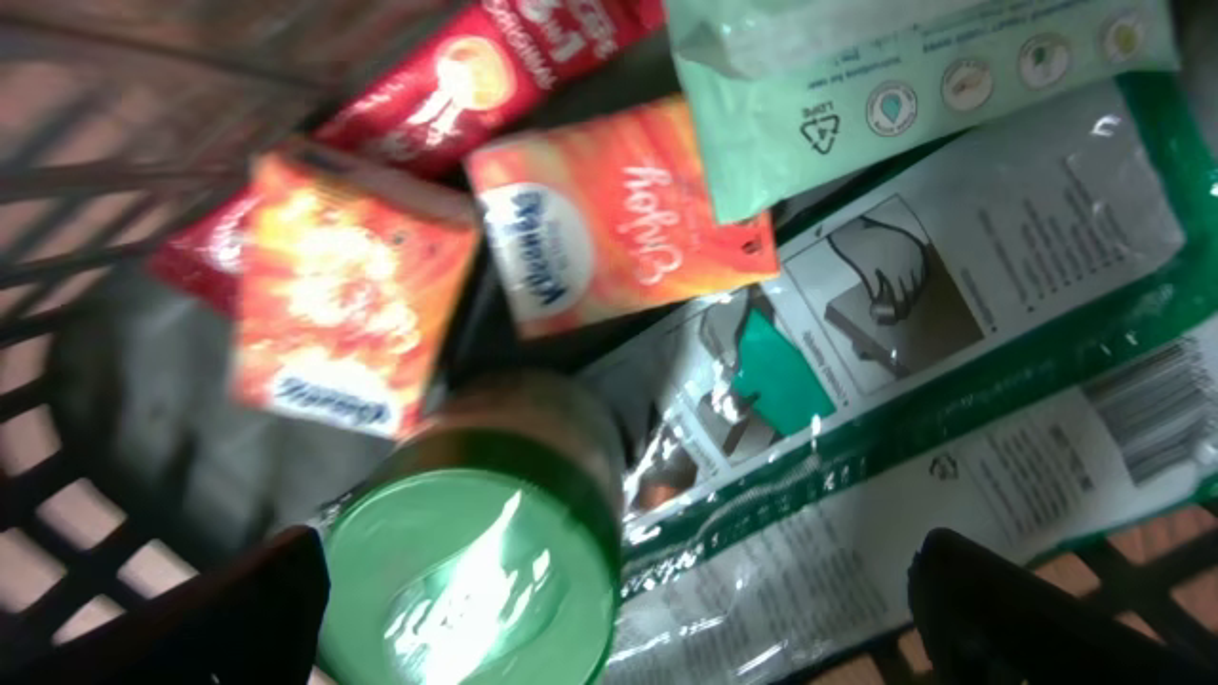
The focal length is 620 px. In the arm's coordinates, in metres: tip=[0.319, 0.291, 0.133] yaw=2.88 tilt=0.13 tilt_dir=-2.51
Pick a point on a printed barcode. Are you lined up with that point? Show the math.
Printed barcode: pixel (1152, 398)
Where the gripper would land: (584, 336)
Error right in the image ≈ 0.161 m
Error up in the image ≈ -0.010 m
Image right, in the arm's axes = (cos(yaw), sin(yaw)) = (cos(2.88), sin(2.88)) = (-0.966, 0.259)
Image up, in the arm's axes = (-sin(yaw), cos(yaw)) = (-0.259, -0.966)
Move = error right × image right + error up × image up = 0.161 × (-0.966, 0.259) + (-0.010) × (-0.259, -0.966) = (-0.153, 0.051) m
Goal = tip + move = (0.319, 0.291) + (-0.153, 0.051) = (0.166, 0.342) m
Distance to move = √((-0.153)² + 0.051²) = 0.161 m
Lined up (within 0.02 m)? 0.161 ≥ 0.02, so no
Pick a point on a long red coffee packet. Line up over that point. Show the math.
Long red coffee packet: pixel (518, 46)
Where the gripper would land: (584, 336)
Error right in the image ≈ -0.015 m
Error up in the image ≈ 0.081 m
Image right, in the arm's axes = (cos(yaw), sin(yaw)) = (cos(2.88), sin(2.88)) = (-0.966, 0.259)
Image up, in the arm's axes = (-sin(yaw), cos(yaw)) = (-0.259, -0.966)
Move = error right × image right + error up × image up = -0.015 × (-0.966, 0.259) + 0.081 × (-0.259, -0.966) = (-0.006, -0.082) m
Goal = tip + move = (0.319, 0.291) + (-0.006, -0.082) = (0.313, 0.209) m
Distance to move = √((-0.006)² + (-0.082)²) = 0.082 m
Lined up before moving (within 0.02 m)? 0.082 ≥ 0.02, so no
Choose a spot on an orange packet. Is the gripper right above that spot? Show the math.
Orange packet: pixel (611, 244)
Where the gripper would land: (584, 336)
Error right in the image ≈ 0.006 m
Error up in the image ≈ 0.034 m
Image right, in the arm's axes = (cos(yaw), sin(yaw)) = (cos(2.88), sin(2.88)) = (-0.966, 0.259)
Image up, in the arm's axes = (-sin(yaw), cos(yaw)) = (-0.259, -0.966)
Move = error right × image right + error up × image up = 0.006 × (-0.966, 0.259) + 0.034 × (-0.259, -0.966) = (-0.015, -0.031) m
Goal = tip + move = (0.319, 0.291) + (-0.015, -0.031) = (0.304, 0.260) m
Distance to move = √((-0.015)² + (-0.031)²) = 0.034 m
Lined up (within 0.02 m)? 0.034 ≥ 0.02, so no
